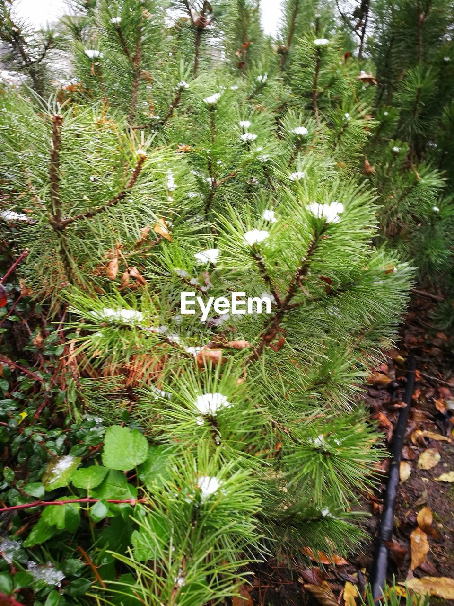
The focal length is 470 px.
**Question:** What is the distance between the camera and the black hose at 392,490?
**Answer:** ~953 millimeters

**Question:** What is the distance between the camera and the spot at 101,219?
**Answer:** ~539 millimeters

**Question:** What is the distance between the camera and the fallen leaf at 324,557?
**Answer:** ~834 millimeters

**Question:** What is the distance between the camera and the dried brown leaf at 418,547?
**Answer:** ~879 millimeters

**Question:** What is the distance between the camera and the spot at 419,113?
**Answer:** ~1218 millimeters

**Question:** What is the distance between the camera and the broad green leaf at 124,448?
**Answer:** ~557 millimeters

